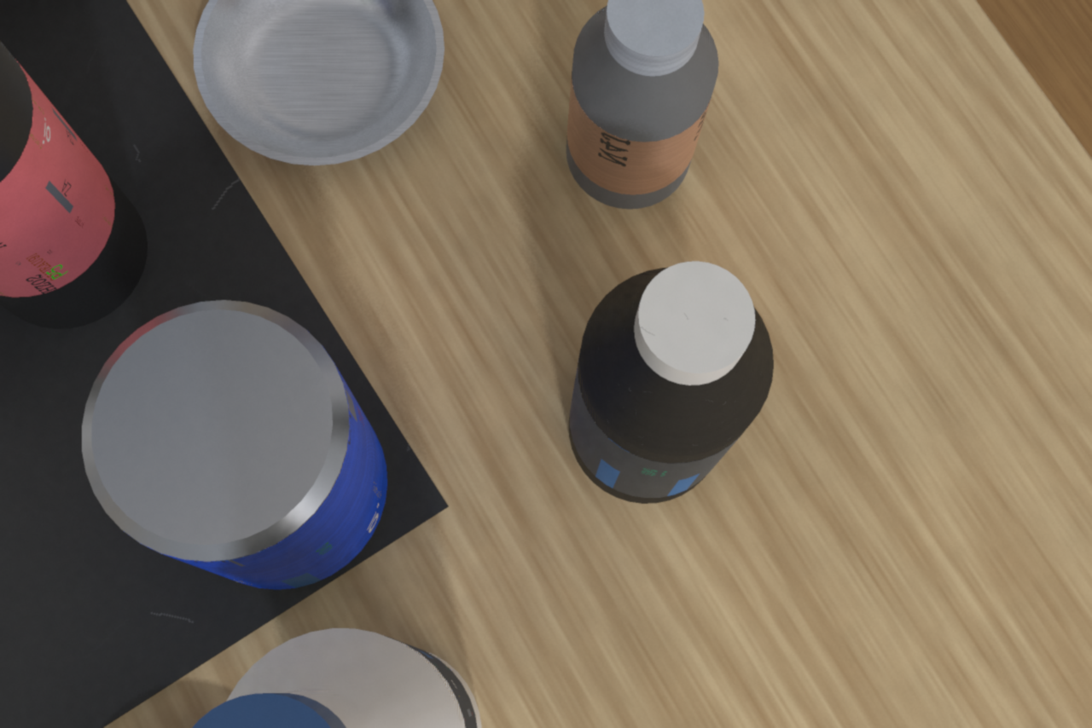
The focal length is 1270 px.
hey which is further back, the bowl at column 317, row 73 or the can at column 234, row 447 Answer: bowl
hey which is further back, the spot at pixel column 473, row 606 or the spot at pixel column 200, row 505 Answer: spot at pixel column 473, row 606
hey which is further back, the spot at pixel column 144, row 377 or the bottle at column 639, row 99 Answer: bottle at column 639, row 99
